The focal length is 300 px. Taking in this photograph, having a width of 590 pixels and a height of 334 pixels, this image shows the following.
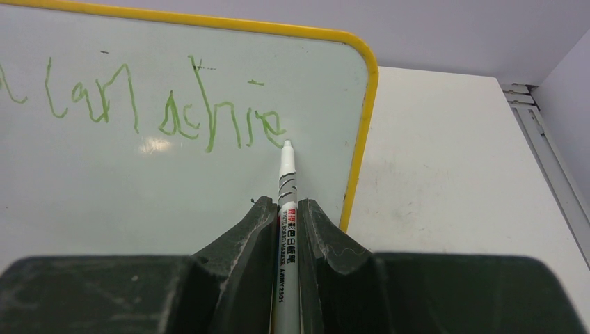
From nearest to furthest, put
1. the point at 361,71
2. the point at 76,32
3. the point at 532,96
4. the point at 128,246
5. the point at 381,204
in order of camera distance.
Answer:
the point at 361,71
the point at 76,32
the point at 128,246
the point at 381,204
the point at 532,96

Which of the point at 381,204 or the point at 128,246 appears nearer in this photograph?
the point at 128,246

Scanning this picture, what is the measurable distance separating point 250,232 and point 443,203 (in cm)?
39.2

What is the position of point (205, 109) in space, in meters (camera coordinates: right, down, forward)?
(-0.055, -0.036, 0.190)

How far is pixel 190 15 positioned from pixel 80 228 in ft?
0.671

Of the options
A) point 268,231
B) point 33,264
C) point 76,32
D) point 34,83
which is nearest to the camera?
point 33,264

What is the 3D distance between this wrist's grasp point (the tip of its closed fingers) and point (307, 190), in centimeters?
4.6

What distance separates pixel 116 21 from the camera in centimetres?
18.0

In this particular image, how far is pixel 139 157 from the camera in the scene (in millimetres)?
214

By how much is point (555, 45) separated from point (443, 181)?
14.21 inches

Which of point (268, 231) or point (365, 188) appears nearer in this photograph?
point (268, 231)

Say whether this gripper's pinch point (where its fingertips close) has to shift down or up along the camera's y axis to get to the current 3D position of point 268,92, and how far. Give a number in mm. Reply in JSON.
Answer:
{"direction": "up", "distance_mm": 61}

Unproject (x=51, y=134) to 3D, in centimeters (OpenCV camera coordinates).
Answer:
(-18.0, -2.4, 22.2)

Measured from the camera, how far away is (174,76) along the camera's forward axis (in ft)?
0.610

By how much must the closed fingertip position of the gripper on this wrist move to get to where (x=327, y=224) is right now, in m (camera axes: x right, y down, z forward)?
(0.015, 0.001, -0.046)

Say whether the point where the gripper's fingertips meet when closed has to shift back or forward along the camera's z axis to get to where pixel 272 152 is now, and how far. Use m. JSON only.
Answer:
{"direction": "forward", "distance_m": 0.041}

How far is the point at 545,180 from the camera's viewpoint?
0.449 meters

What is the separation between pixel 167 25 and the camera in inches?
6.87

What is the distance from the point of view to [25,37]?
0.197m

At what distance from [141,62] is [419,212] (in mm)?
367

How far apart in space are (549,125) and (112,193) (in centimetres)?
70.5

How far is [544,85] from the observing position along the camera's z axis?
0.586m

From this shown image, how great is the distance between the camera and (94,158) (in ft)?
0.730

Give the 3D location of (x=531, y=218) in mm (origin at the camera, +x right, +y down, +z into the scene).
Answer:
(328, 72, 409)

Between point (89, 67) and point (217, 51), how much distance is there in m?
0.092

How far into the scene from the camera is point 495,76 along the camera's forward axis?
1.959ft

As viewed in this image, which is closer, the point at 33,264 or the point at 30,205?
the point at 33,264
